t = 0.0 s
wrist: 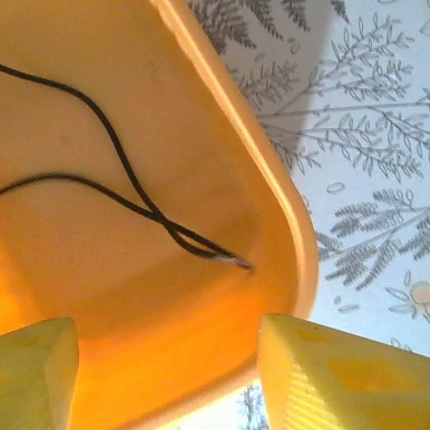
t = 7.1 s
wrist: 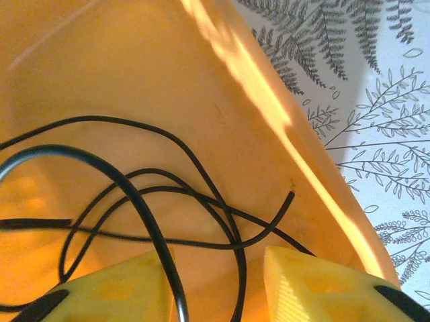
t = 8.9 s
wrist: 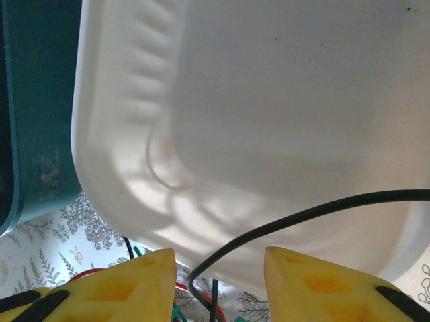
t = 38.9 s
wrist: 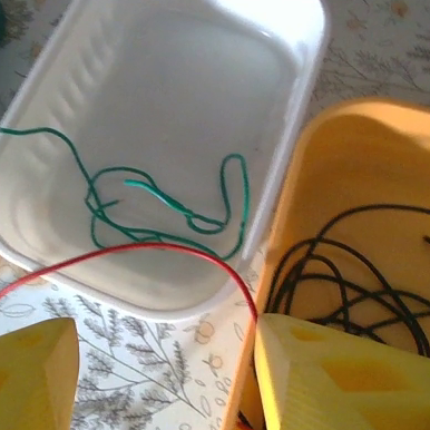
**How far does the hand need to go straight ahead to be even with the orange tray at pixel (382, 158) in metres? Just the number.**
0.199

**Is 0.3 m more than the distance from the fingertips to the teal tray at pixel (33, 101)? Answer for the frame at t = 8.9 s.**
Yes

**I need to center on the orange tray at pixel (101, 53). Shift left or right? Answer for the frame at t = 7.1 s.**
left

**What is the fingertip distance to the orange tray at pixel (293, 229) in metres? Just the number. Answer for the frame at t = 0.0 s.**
0.068

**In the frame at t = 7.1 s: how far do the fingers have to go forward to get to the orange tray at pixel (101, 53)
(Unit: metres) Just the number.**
0.107

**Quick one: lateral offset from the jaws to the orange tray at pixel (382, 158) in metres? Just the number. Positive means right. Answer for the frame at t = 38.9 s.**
+0.150

